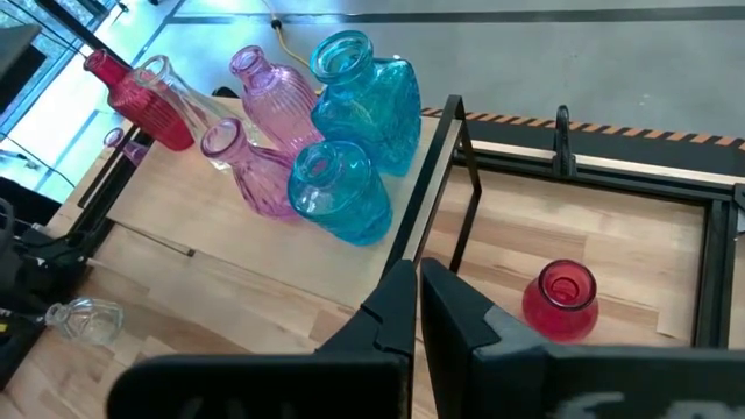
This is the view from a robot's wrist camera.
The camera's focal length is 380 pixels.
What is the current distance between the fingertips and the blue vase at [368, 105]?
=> 188 millimetres
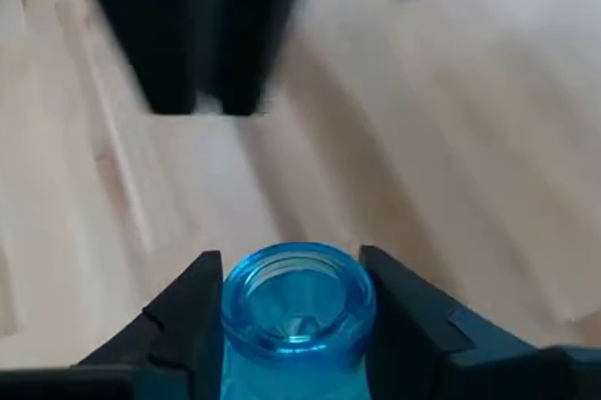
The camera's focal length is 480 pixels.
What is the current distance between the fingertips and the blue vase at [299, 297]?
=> 11 millimetres
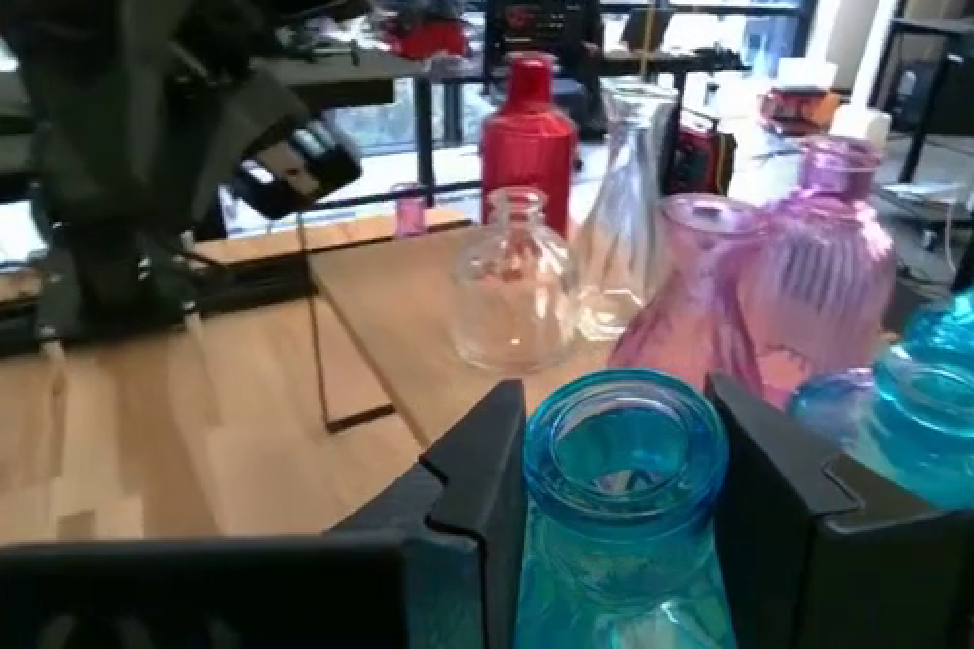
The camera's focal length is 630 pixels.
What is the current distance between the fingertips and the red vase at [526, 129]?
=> 297 millimetres
